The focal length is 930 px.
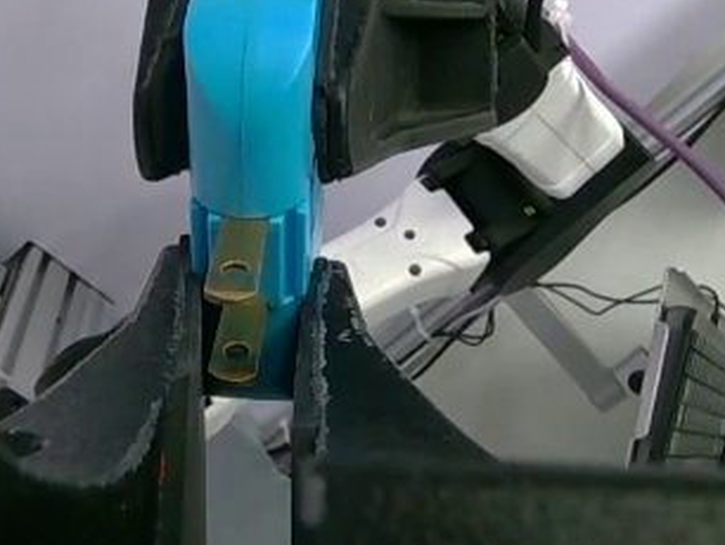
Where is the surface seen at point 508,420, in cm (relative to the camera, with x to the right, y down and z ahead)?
(15.8, 15.9, 105.2)

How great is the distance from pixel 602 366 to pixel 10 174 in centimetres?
55.1

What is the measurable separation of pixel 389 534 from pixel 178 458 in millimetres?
42

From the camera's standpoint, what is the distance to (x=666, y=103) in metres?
0.798

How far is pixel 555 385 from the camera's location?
1.034m

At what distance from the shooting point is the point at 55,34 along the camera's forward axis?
68.5 cm

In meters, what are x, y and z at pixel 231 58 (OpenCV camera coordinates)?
(-0.016, -0.026, 0.112)

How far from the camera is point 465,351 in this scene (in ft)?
3.305

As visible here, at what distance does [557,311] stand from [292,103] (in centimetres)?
80.4

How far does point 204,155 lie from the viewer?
0.381 feet

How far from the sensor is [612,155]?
0.492 meters

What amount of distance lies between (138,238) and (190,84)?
696 millimetres

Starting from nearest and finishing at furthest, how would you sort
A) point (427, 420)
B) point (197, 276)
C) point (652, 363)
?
point (427, 420) < point (197, 276) < point (652, 363)

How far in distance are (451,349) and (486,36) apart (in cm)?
83.5

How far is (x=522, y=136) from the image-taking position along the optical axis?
444mm

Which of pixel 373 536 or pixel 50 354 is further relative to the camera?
pixel 50 354

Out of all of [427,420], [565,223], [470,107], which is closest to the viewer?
[427,420]

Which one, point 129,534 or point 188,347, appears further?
point 188,347

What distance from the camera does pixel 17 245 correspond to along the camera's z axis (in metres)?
0.771

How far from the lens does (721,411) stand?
82.8 centimetres

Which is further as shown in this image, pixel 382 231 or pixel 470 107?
pixel 382 231

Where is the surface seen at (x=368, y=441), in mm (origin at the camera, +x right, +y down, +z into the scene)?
(0, 14, 80)

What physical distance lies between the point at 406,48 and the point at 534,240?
14.96 inches
